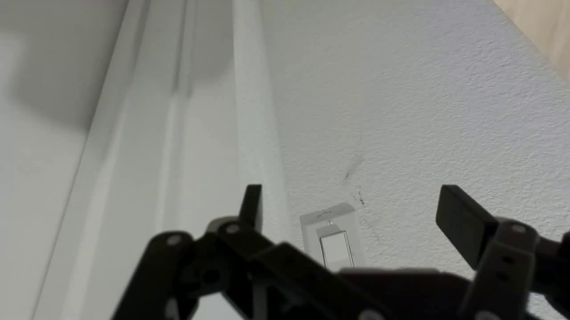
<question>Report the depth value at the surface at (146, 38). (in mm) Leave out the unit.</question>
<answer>408</answer>
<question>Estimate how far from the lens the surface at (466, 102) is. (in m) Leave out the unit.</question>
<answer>0.409</answer>
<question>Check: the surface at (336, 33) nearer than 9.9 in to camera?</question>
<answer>No.</answer>
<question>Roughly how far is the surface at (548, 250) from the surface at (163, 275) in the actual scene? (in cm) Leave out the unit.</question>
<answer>12.6</answer>
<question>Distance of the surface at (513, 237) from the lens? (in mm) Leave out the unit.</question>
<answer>110</answer>
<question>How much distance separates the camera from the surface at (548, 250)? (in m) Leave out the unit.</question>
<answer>0.112</answer>
